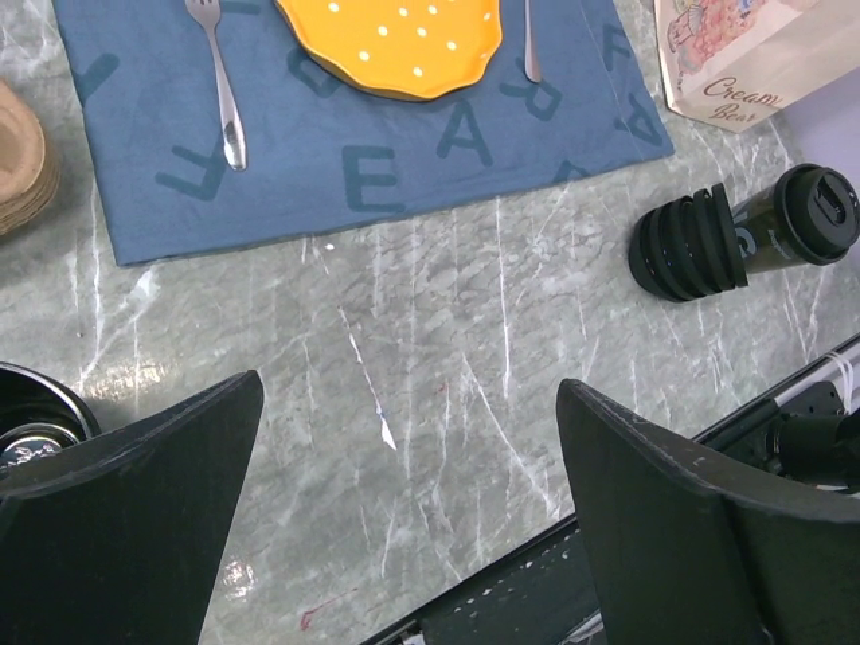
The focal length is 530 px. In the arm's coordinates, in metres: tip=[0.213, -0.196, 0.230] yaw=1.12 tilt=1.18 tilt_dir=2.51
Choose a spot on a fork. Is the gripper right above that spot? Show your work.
Fork: at (207, 19)
Spot straight below the gripper: (290, 429)
Offset right in the image ~ -0.083 m
Offset up in the image ~ 0.283 m
Image right, in the arm's axes = (cos(yaw), sin(yaw)) = (cos(1.12), sin(1.12)) = (0.436, 0.900)
Image up, in the arm's axes = (-sin(yaw), cos(yaw)) = (-0.900, 0.436)
Move = offset right * image right + offset up * image up = -0.083 * (0.436, 0.900) + 0.283 * (-0.900, 0.436) = (-0.291, 0.049) m
Target = tip + move = (0.213, -0.196) + (-0.291, 0.049) = (-0.078, -0.147) m
Length of the move = sqrt((-0.291)**2 + 0.049**2) = 0.295 m
Lined up (within 0.02 m)? 0.295 >= 0.02, so no
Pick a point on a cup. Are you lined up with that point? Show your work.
Cup: at (46, 419)
Spot straight below the gripper: (290, 429)
Offset right in the image ~ -0.132 m
Offset up in the image ~ -0.001 m
Image right, in the arm's axes = (cos(yaw), sin(yaw)) = (cos(1.12), sin(1.12)) = (0.436, 0.900)
Image up, in the arm's axes = (-sin(yaw), cos(yaw)) = (-0.900, 0.436)
Move = offset right * image right + offset up * image up = -0.132 * (0.436, 0.900) + (-0.001) * (-0.900, 0.436) = (-0.057, -0.119) m
Target = tip + move = (0.213, -0.196) + (-0.057, -0.119) = (0.156, -0.315) m
Length of the move = sqrt((-0.057)**2 + (-0.119)**2) = 0.132 m
Lined up (within 0.02 m)? 0.132 >= 0.02, so no
